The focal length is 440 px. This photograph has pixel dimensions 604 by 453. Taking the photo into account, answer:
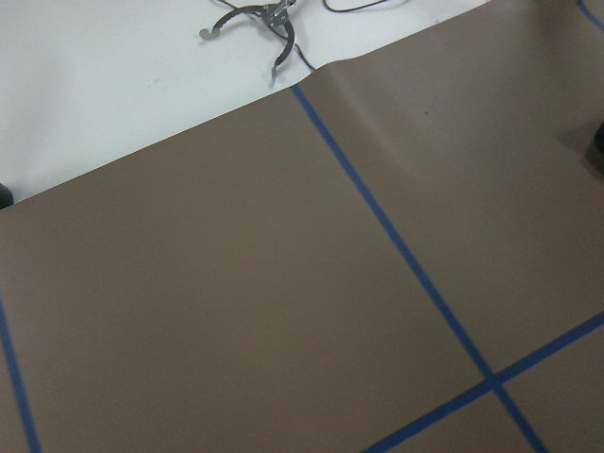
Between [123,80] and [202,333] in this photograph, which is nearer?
[202,333]

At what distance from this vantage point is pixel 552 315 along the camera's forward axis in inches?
16.71

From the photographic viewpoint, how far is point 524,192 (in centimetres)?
47.6

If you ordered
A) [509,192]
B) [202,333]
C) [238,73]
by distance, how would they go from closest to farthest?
[202,333] < [509,192] < [238,73]

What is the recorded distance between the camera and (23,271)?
467mm

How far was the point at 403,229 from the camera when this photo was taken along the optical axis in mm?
467

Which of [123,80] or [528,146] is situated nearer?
[528,146]

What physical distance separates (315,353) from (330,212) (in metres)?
0.15

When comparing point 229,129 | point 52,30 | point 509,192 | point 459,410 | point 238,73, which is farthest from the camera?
point 52,30

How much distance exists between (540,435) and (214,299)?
12.79 inches

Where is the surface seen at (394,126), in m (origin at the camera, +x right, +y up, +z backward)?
(0.108, 0.121, -0.519)

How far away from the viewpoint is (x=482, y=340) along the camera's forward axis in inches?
16.51

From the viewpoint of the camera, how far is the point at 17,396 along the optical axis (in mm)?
418

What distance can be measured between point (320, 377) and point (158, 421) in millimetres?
155

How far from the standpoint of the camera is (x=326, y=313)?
43.6 cm

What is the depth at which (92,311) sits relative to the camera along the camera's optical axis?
447 mm

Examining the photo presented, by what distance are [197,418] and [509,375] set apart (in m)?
0.29

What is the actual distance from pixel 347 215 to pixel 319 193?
41mm

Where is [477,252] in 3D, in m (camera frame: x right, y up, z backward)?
(0.180, -0.024, -0.453)

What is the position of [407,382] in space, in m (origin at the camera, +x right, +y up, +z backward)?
(0.097, -0.143, -0.408)

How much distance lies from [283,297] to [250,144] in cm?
18.9

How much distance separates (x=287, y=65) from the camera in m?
0.70
